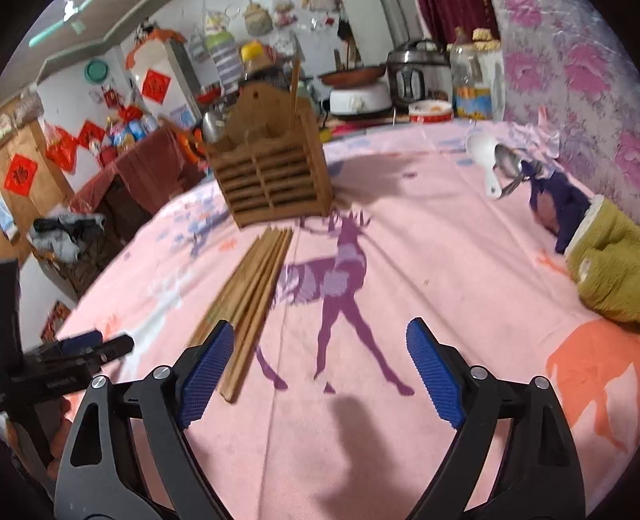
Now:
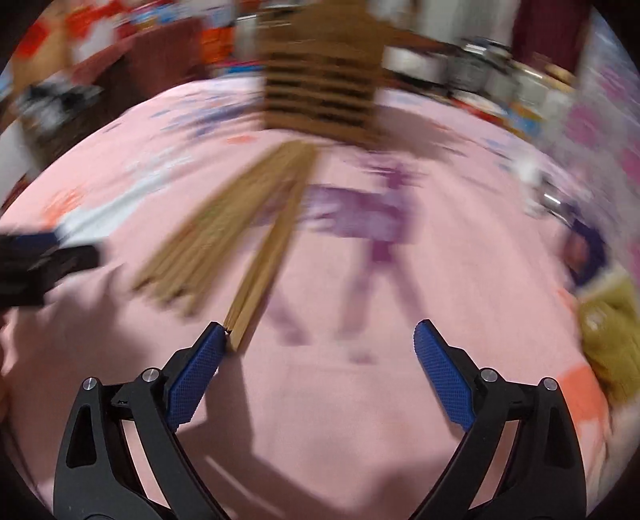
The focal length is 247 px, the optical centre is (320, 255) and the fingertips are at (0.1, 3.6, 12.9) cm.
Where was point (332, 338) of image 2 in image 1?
[304, 380]
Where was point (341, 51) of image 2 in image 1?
[267, 144]
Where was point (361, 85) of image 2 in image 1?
[298, 164]
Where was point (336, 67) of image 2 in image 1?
[270, 159]
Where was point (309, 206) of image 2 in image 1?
[277, 288]
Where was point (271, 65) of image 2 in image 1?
[221, 178]
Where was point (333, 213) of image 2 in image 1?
[296, 287]
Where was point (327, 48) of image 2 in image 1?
[256, 147]
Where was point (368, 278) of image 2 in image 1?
[327, 329]
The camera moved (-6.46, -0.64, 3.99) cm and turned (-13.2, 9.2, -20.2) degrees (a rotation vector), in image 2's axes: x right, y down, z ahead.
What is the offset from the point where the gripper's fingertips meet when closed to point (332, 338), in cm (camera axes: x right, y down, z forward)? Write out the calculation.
In image 1: (304, 380)
Lens distortion: too large to triangulate
Depth by eye ≈ 12.1 cm
Right of the camera = (x − centre x) × depth ÷ focal length = (332 − 320) × 12.1 ÷ 247 = 0.6 cm
Down from the camera = (y − centre y) × depth ÷ focal length = (338 − 255) × 12.1 ÷ 247 = 4.1 cm
From the fingertips = (right, down, depth) − fingertips = (0.6, 4.1, 12.1) − (0.1, 3.6, 12.9) = (0.5, 0.5, -0.8) cm
Is that point where the fingertips would close? yes
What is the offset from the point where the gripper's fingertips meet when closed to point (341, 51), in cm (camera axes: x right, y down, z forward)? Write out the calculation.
In image 1: (267, 144)
Lens distortion: too large to triangulate
Depth by eye ≈ 18.3 cm
Right of the camera ≈ 2.0 cm
Down from the camera ≈ -20.5 cm
From the fingertips = (right, down, depth) − fingertips = (2.0, -20.5, 18.3) − (0.1, 3.6, 12.9) = (1.9, -24.1, 5.4) cm
Is that point where the fingertips would close? no
